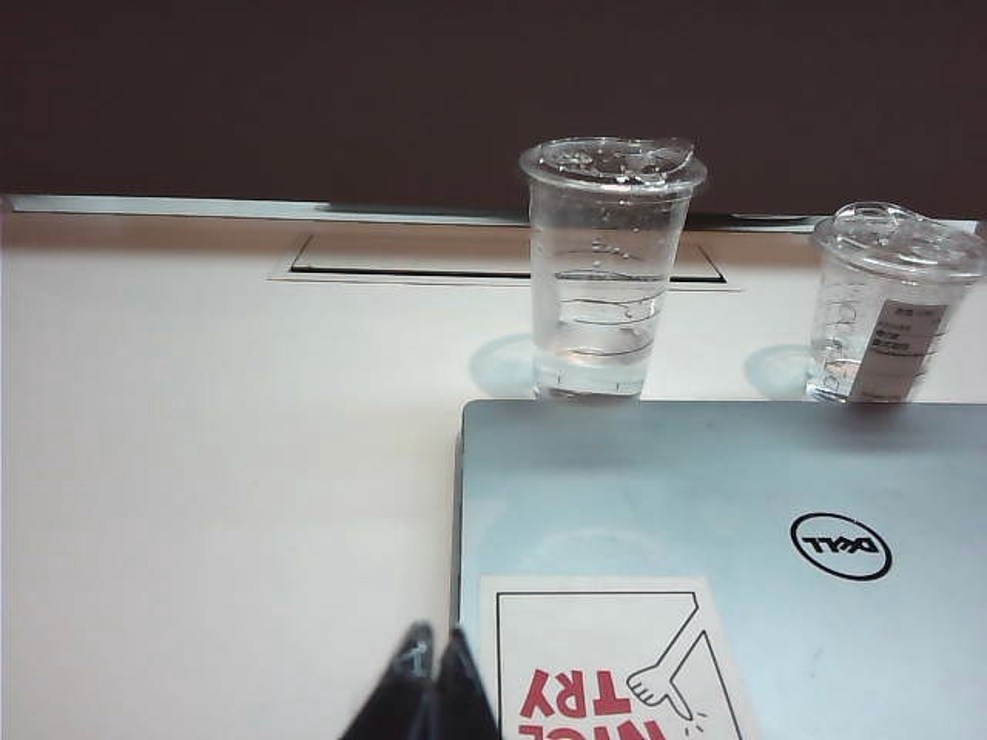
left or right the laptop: right
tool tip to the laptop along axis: 18 cm
